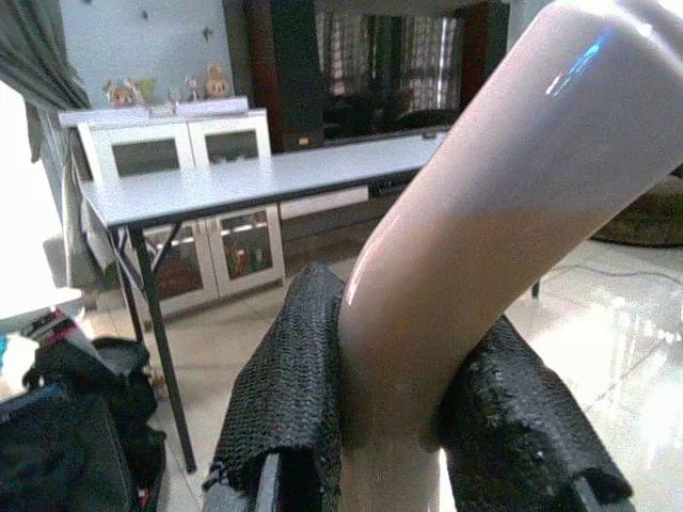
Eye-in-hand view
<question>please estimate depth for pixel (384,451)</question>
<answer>7.5 centimeters</answer>
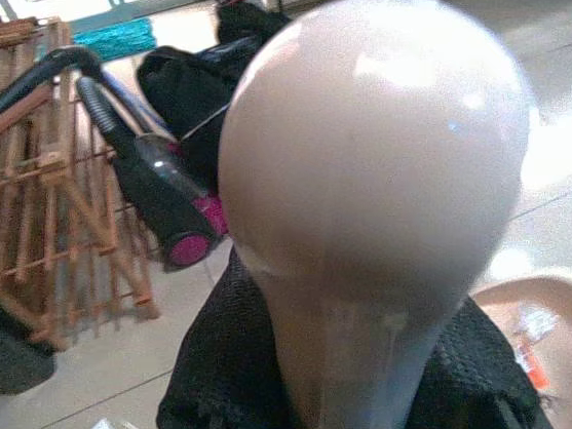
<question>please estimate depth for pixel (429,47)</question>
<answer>5.3 centimeters</answer>
